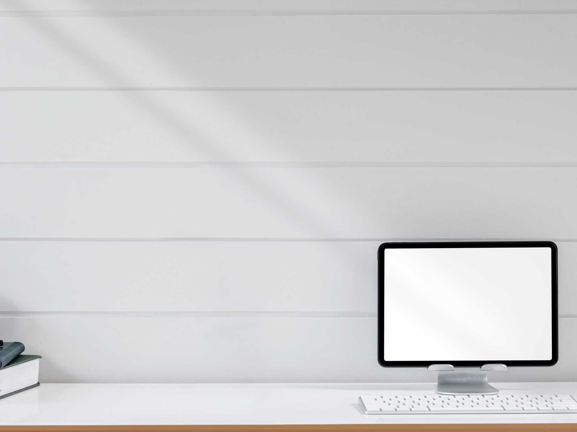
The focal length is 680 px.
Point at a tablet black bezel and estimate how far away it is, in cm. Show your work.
Location: (467, 246)
Edge pixels: (378, 300), (556, 302)
Apparent span = √((556 - 378)² + (302 - 300)²) = 178 px
Actual span ≈ 25.0 cm
Distance = focal length · actual span / apparent span = 680 · 25.0 / 178 = 95.5 cm
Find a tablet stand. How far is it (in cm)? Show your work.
Location: (464, 379)
Edge pixels: (427, 370), (507, 369)
Apparent span = √((507 - 427)² + (370 - 369)²) = 80 px
Actual span ≈ 11.0 cm
Distance = focal length · actual span / apparent span = 680 · 11.0 / 80 = 93.5 cm
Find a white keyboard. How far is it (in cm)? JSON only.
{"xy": [470, 404], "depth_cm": 85.6}
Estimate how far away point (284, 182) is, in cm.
101.7
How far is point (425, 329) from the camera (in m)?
0.952
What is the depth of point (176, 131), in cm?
102.1
